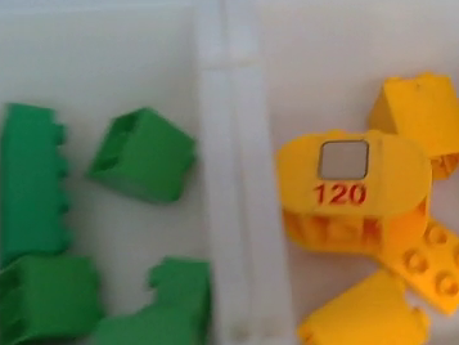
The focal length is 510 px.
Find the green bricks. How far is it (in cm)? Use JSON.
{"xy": [45, 299], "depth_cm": 18.6}
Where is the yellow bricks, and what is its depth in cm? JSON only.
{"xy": [352, 177], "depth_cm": 18.7}
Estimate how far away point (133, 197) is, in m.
0.229
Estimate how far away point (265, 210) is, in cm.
15.4
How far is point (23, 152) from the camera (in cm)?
19.9
